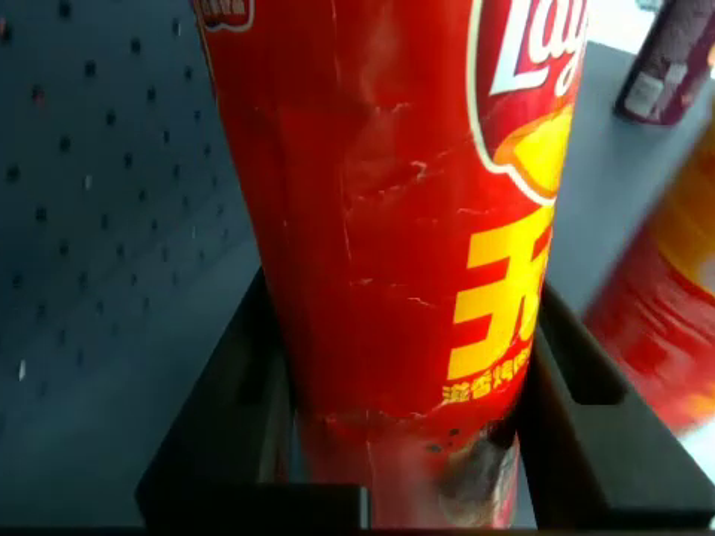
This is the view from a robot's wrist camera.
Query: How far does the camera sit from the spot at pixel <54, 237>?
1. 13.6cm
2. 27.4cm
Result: 2
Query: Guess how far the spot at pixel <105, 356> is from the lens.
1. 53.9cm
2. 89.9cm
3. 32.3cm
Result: 3
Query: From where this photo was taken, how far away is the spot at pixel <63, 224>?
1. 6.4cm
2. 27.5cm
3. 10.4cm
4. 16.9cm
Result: 2
